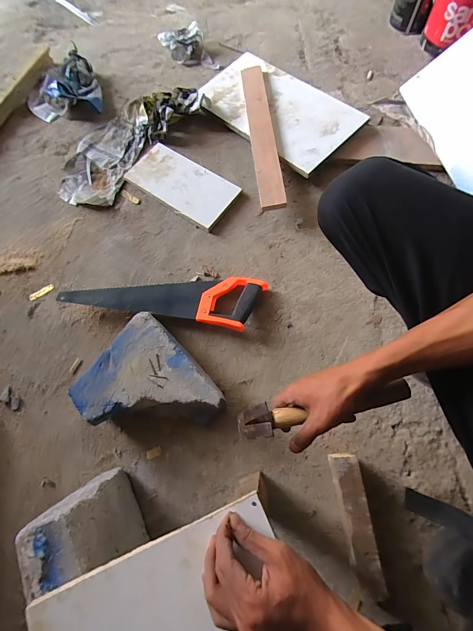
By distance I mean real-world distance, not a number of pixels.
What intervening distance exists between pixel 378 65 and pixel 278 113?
1.220 feet

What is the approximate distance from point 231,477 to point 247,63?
3.335 feet

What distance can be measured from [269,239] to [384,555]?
629 mm

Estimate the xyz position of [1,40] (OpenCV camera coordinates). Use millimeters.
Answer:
(-757, -885, 974)

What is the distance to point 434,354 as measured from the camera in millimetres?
311

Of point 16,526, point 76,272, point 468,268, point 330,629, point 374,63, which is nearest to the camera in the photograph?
point 330,629

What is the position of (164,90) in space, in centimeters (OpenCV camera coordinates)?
(-19.9, -62.3, 83.8)

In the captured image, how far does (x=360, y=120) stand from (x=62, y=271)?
0.790m

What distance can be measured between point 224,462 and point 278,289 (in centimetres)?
36.1

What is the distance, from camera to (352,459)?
0.511 m

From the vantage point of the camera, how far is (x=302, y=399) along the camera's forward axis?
361mm

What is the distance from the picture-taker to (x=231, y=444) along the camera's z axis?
572 millimetres

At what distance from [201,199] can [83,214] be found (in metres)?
0.292

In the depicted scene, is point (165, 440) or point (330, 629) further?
point (165, 440)

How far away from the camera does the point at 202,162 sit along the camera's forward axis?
769mm

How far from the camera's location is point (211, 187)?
728mm

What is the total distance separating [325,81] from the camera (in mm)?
834

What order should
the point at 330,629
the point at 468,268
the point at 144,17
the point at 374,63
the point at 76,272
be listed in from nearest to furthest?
the point at 330,629 < the point at 468,268 < the point at 76,272 < the point at 374,63 < the point at 144,17

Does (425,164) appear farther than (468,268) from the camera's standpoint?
Yes

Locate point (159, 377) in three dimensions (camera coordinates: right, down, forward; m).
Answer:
(-0.138, 0.111, 0.541)

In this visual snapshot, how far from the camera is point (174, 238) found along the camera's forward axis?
0.712 m

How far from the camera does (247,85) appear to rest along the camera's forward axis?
0.799 metres

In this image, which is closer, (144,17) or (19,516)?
(19,516)
